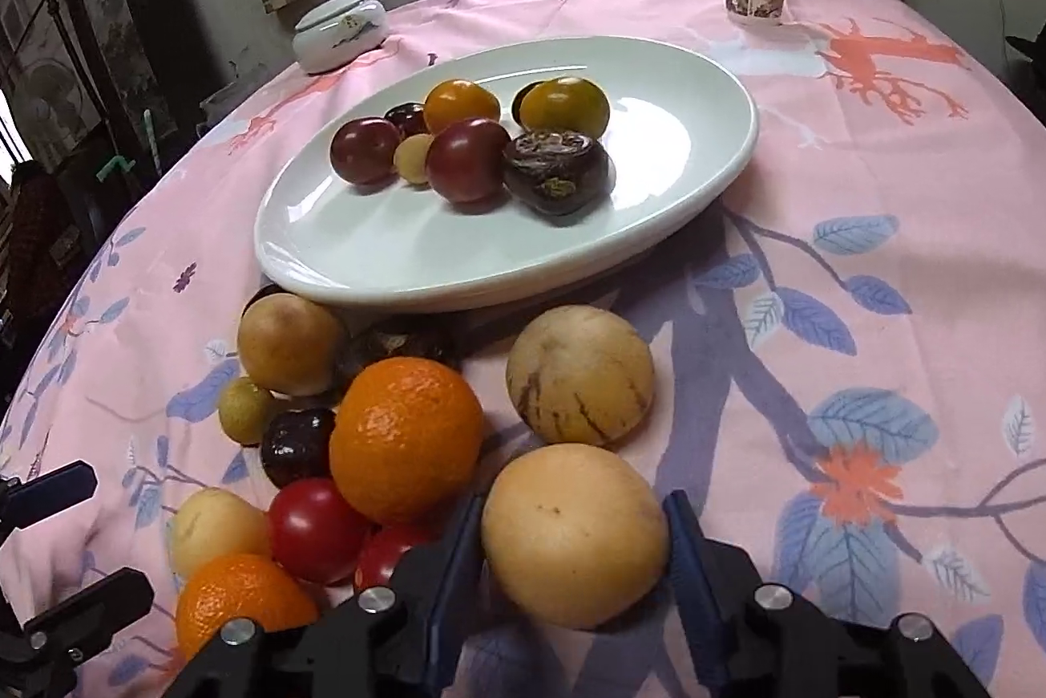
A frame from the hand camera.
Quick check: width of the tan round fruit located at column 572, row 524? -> 0.041 m
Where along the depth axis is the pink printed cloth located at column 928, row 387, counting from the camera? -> 0.133 m
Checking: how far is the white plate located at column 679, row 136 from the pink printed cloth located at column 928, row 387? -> 0.165 m
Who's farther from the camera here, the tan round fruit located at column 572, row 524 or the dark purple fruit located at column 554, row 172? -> the dark purple fruit
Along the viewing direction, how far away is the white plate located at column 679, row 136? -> 0.221 m
